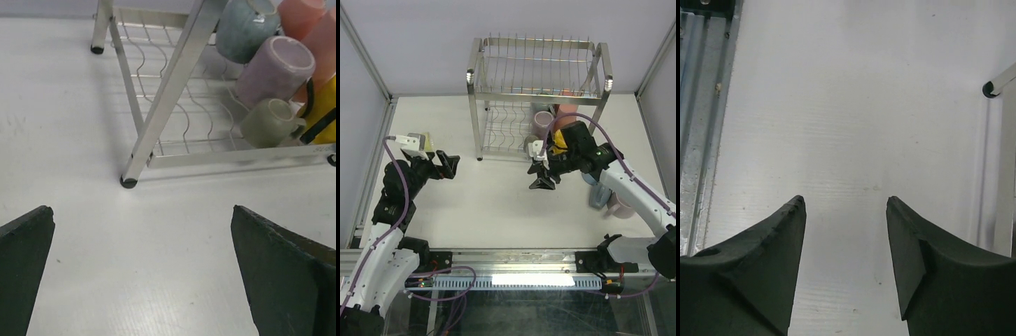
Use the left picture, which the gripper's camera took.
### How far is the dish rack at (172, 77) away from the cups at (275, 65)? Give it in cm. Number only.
23.3

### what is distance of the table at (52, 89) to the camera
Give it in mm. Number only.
441

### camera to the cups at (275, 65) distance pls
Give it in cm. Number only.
42.6

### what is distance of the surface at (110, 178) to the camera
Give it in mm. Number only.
396

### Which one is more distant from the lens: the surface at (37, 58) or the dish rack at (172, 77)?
surface at (37, 58)

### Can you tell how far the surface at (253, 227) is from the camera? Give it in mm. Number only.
123

